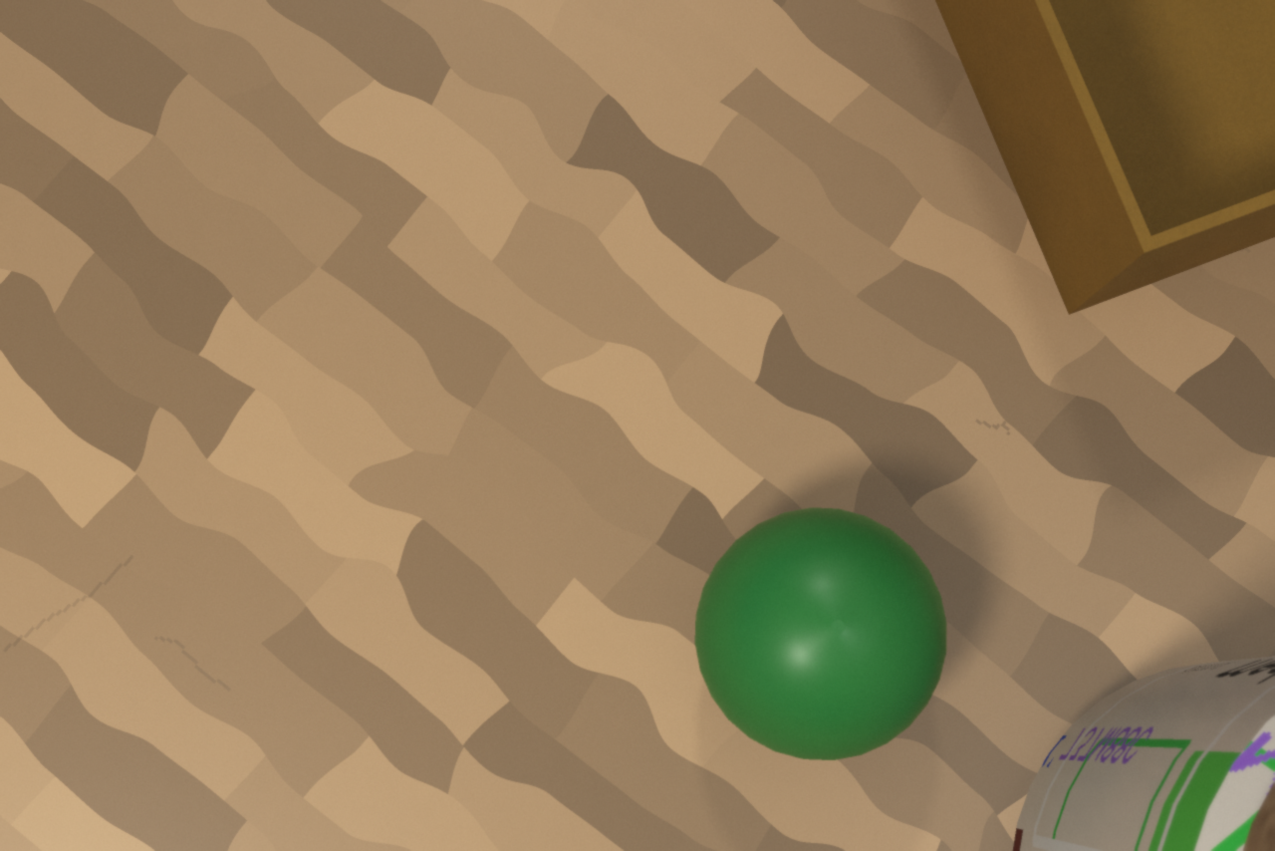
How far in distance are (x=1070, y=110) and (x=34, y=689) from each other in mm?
193

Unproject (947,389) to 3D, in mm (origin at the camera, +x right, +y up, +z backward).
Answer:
(54, 6, -327)

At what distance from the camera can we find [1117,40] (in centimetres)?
33.5

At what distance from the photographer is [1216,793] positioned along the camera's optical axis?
0.225m

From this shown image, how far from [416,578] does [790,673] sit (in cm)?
7.2

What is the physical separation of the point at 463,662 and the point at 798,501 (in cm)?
6.3

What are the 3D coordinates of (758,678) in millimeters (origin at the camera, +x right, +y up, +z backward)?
(18, -38, -284)

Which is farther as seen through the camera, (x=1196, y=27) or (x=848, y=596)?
(x=1196, y=27)

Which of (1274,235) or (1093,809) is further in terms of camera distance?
(1274,235)

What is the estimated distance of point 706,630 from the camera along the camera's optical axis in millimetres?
292

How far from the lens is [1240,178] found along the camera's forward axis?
13.07 inches

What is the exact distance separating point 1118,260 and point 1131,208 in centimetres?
1.3

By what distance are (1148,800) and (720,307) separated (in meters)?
0.119

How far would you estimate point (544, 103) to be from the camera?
0.333 m

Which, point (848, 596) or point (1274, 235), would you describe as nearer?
point (848, 596)

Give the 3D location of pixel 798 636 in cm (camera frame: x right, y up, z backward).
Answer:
(2.4, -3.1, -28.1)

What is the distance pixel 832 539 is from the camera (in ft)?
0.943

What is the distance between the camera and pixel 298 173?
329 millimetres

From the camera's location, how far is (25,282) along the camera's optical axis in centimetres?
32.4

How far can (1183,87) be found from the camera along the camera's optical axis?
334 millimetres

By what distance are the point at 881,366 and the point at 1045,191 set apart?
0.133 feet
